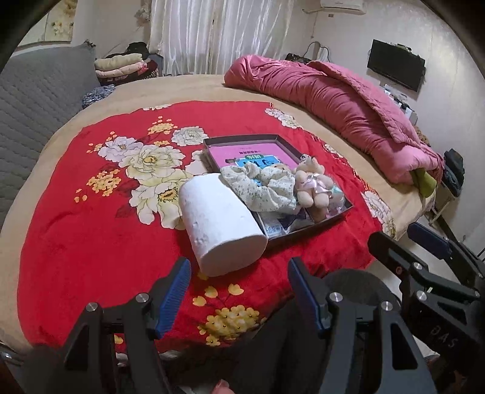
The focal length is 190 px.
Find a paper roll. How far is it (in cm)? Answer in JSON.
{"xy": [228, 240], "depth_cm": 19.6}
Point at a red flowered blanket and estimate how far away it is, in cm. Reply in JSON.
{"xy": [106, 232], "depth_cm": 25.5}
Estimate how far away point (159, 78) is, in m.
1.211
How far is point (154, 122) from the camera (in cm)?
53.7
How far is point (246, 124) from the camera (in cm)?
59.9
